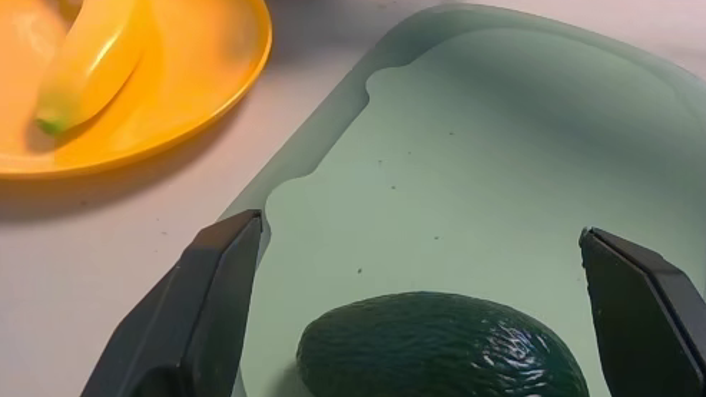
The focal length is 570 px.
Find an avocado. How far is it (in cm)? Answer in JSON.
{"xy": [447, 379], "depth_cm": 15.6}
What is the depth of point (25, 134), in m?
0.28
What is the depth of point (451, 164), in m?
0.29
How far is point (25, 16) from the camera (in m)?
0.34
